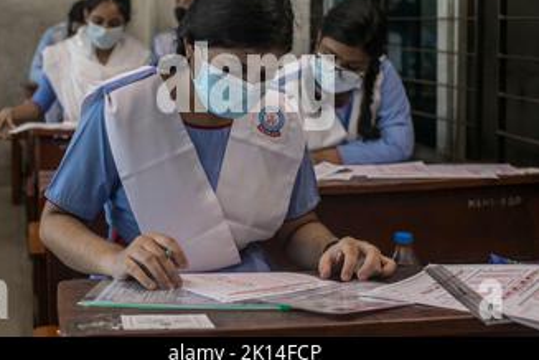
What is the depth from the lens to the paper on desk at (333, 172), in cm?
286.3
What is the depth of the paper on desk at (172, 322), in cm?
124.4
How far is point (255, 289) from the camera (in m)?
1.48
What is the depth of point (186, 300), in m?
1.36
